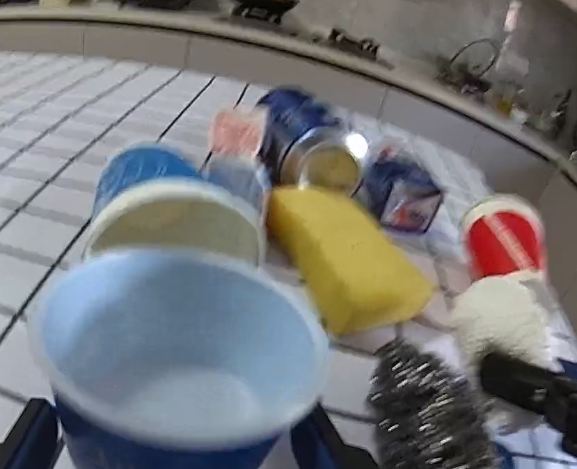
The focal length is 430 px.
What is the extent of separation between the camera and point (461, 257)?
0.323 metres

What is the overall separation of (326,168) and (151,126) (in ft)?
0.564

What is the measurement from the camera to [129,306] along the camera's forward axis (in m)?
0.115

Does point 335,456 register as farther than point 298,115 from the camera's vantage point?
No

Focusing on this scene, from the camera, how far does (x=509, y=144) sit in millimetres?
1610

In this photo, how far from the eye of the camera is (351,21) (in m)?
1.890

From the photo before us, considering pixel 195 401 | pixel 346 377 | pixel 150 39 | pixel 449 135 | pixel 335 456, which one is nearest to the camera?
pixel 335 456

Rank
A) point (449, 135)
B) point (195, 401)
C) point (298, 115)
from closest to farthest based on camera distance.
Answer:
point (195, 401) < point (298, 115) < point (449, 135)

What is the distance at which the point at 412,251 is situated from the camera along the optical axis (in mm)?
302

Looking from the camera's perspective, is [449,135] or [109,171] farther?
[449,135]

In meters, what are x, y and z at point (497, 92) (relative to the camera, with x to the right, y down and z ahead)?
(1.133, -0.753, 1.964)

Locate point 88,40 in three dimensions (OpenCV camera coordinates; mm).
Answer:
(-743, -818, 1460)

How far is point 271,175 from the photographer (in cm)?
28.7

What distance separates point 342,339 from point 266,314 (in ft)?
0.312

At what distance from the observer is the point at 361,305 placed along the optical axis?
200 millimetres

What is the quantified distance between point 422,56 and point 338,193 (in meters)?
1.999

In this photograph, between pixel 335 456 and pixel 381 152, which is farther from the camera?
pixel 381 152

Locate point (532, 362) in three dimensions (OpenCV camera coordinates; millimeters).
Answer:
(113, 49, 161)

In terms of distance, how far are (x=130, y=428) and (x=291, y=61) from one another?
1.603 m

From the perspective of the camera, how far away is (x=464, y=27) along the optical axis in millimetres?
1849

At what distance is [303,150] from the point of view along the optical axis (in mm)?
272

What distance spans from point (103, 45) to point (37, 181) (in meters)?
1.533

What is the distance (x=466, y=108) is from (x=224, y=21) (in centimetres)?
100.1
